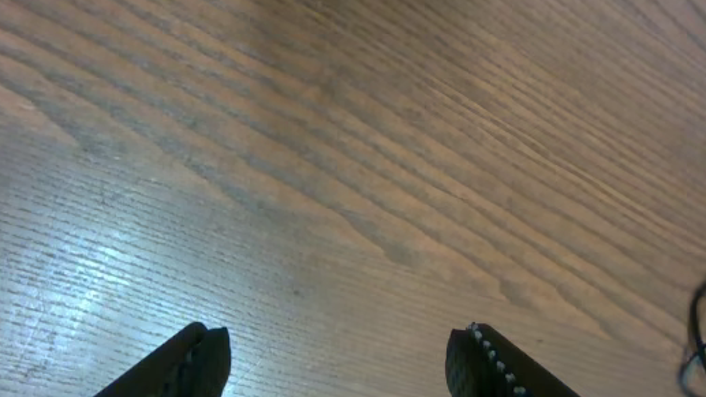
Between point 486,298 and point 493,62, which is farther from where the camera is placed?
point 486,298

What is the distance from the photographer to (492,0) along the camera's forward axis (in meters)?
0.239

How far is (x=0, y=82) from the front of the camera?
18.1cm

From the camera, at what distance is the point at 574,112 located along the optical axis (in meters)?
0.268

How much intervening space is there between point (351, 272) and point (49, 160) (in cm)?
15.5

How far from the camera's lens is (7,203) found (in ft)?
0.625

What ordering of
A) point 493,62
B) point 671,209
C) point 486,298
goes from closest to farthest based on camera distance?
point 493,62
point 486,298
point 671,209

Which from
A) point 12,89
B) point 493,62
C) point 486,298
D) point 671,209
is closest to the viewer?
point 12,89

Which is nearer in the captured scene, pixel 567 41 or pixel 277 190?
pixel 277 190

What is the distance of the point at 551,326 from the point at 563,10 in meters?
0.196

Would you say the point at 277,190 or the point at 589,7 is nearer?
the point at 277,190

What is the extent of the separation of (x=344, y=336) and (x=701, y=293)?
0.272 m

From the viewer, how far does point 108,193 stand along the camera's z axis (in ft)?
0.662

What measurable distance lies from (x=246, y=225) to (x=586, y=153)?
209 millimetres

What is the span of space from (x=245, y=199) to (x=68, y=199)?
0.079 meters

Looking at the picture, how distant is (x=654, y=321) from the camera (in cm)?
32.2

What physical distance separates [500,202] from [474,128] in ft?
0.157

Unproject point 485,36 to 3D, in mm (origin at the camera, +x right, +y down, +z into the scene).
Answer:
(72, -88, 241)

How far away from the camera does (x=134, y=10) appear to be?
0.191 m

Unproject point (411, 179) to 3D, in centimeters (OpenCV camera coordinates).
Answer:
(3.2, -1.1, 24.5)

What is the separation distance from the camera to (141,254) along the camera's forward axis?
211 mm

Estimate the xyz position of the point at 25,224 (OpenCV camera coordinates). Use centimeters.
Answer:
(-14.8, 1.2, 19.4)

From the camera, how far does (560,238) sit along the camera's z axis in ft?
0.927
